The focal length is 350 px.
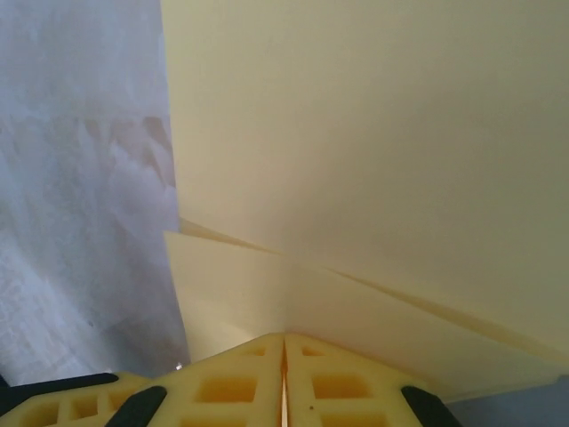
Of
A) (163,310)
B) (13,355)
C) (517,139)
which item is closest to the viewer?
(517,139)

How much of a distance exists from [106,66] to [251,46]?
58 millimetres

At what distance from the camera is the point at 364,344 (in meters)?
0.079

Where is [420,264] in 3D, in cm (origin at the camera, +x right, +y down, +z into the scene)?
(2.6, 0.9, 6.7)

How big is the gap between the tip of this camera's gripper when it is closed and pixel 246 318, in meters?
0.015

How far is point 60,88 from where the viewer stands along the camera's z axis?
0.414ft

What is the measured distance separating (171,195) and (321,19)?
0.065 metres

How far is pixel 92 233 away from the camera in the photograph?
0.141 m

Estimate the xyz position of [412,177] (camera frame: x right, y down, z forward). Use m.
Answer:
(0.023, -0.007, 0.063)

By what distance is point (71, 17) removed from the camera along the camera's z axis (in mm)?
111

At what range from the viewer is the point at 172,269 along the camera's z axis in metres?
0.115

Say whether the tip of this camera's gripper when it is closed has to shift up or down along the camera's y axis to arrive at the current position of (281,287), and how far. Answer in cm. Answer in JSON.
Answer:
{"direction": "up", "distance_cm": 1.7}

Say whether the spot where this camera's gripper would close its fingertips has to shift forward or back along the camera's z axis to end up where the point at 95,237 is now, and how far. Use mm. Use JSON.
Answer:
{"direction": "forward", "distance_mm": 47}

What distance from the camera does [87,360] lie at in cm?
18.2

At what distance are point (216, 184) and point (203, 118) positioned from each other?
0.017 m

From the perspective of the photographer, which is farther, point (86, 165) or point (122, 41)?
point (86, 165)

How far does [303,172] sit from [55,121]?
11.4 cm

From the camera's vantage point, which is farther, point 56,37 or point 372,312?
point 56,37

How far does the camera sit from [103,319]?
0.515ft

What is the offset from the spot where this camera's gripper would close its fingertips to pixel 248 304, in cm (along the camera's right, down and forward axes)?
(-1.1, -1.1, 0.4)

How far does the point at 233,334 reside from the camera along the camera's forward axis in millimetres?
105

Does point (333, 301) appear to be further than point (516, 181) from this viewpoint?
Yes

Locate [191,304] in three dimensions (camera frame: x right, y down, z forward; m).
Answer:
(-0.030, 0.028, 0.114)

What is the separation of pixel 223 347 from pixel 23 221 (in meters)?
0.146

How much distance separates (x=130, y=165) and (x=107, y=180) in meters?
0.017

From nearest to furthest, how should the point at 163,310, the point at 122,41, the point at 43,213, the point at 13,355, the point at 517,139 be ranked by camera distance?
the point at 517,139
the point at 122,41
the point at 163,310
the point at 43,213
the point at 13,355

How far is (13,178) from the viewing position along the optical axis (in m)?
0.176
